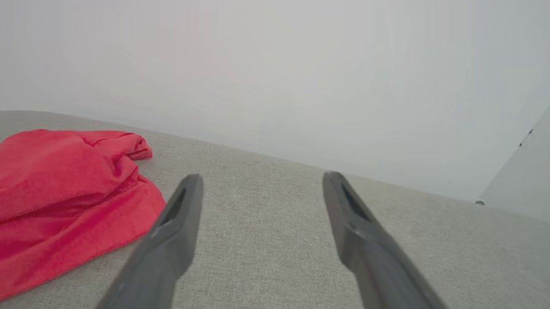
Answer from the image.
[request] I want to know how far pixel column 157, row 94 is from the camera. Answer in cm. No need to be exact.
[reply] About 55 cm from the camera.
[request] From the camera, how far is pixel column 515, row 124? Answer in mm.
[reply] Around 675 mm.
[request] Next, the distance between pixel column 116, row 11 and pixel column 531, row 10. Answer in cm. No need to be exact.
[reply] ~74 cm
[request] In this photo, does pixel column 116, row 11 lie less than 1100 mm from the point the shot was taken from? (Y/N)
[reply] Y
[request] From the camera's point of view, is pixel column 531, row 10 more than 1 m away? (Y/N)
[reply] N
